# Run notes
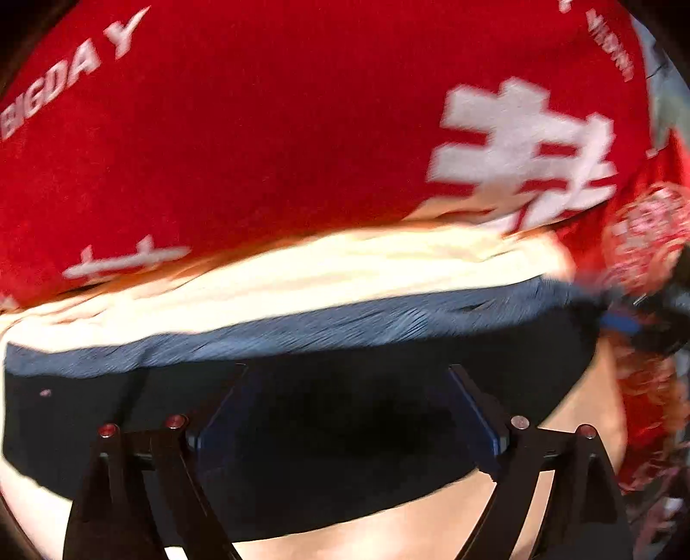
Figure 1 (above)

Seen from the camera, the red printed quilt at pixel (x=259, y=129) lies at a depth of 15.1 cm.
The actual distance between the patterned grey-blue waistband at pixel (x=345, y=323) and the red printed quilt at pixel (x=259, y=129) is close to 17.3 cm.
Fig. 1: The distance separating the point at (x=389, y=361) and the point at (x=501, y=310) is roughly 14.5 cm.
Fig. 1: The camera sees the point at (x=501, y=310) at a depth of 26.3 cm.
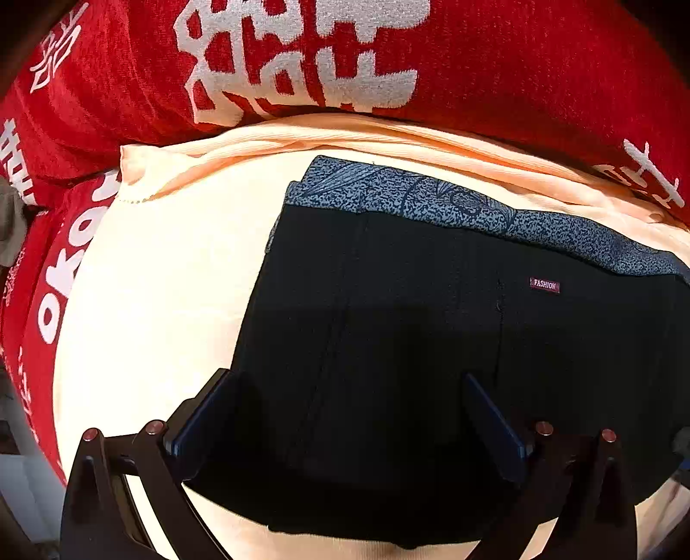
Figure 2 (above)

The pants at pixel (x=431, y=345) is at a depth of 12.1 cm.
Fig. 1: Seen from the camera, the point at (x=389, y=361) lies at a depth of 23.2 cm.
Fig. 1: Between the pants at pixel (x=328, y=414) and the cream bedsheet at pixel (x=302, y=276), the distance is 13.4 cm.
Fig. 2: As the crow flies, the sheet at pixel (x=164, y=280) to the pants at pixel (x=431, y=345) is 16.3 cm.
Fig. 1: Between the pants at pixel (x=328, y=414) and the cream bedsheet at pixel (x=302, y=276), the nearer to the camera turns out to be the pants.
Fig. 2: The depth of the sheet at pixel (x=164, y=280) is 14.3 cm.
